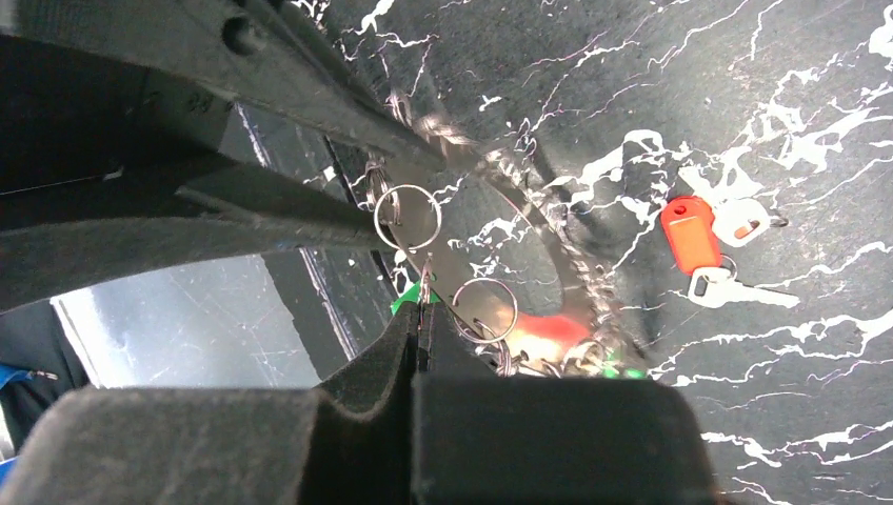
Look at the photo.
real length of the red key	4.2 cm.
viewer distance to the red key	25.2 cm.
